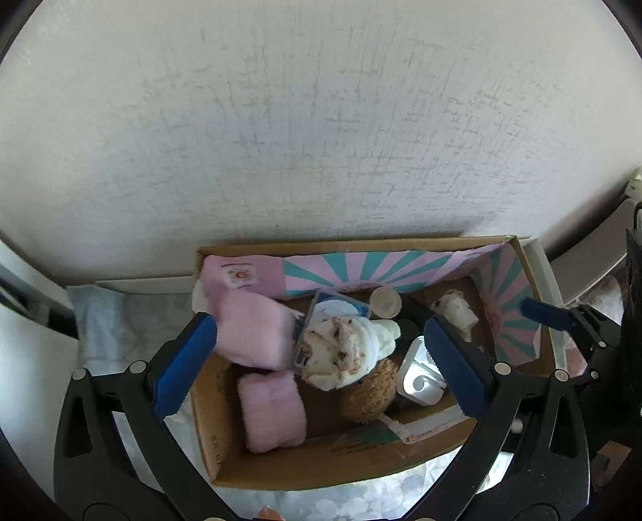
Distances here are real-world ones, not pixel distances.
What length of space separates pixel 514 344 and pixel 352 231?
235 millimetres

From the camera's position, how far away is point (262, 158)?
0.133 metres

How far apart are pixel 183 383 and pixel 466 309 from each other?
0.830ft

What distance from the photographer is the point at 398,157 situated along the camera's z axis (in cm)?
14.6

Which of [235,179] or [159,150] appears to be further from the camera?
[235,179]

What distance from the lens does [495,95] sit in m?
0.102

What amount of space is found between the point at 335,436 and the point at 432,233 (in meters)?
0.219

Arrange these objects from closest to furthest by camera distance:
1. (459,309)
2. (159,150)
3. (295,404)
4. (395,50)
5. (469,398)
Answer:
1. (469,398)
2. (395,50)
3. (159,150)
4. (295,404)
5. (459,309)

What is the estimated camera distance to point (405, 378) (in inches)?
7.51

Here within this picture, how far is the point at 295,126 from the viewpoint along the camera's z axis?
11.9 cm

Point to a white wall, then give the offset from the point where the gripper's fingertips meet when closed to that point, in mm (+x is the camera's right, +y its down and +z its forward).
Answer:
(321, 140), offset (1, -96, -1)

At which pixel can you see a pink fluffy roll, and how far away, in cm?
[252,334], 18.9 cm

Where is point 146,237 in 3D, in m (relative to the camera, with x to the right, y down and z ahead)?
(-0.144, -0.011, 0.168)

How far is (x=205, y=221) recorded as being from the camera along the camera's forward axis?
0.555ft

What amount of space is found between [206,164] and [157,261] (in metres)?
0.128

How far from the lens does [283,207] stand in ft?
0.567

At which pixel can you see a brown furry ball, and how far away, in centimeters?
[368,394], 17.7 centimeters

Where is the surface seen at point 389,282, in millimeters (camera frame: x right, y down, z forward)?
(71, 34, 247)

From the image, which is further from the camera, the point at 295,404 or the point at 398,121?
the point at 295,404

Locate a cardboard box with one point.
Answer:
(208, 437)

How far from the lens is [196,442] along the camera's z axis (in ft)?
0.556
